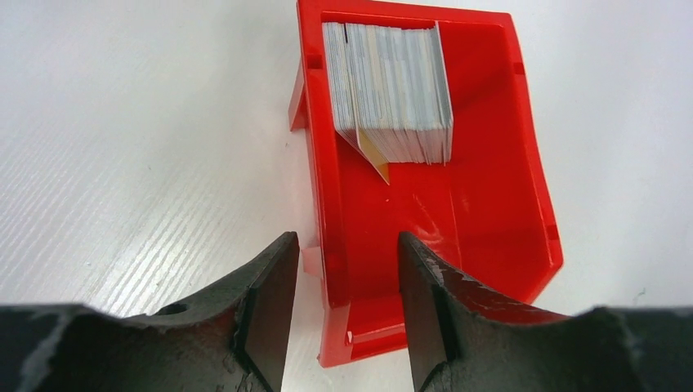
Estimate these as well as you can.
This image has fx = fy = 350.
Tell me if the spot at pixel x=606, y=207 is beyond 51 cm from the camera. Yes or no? no
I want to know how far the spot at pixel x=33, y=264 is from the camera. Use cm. 18 cm
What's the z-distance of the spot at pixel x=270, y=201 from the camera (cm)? 22 cm
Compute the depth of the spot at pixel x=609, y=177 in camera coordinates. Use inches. 12 in
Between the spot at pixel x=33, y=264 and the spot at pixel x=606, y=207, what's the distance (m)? 0.39 m
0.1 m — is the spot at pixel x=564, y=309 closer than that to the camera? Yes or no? no
